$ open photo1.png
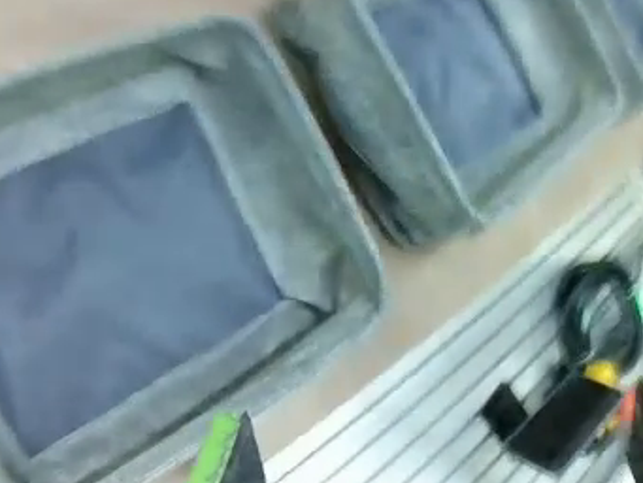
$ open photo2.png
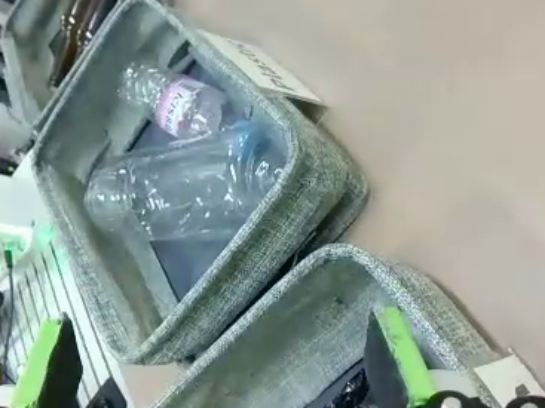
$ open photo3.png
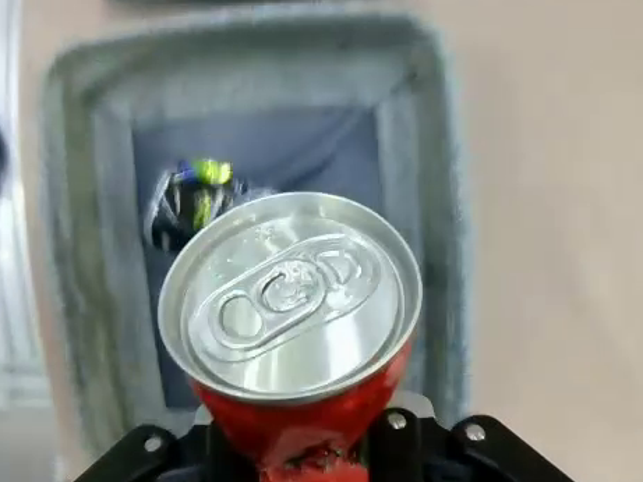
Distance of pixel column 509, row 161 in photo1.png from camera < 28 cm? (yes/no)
no
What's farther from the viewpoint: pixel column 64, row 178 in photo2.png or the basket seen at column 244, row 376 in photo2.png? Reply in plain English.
Farther: pixel column 64, row 178 in photo2.png
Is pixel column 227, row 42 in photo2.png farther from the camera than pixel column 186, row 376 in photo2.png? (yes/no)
yes
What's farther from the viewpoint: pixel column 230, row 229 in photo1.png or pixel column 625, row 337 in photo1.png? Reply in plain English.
Pixel column 625, row 337 in photo1.png is farther.
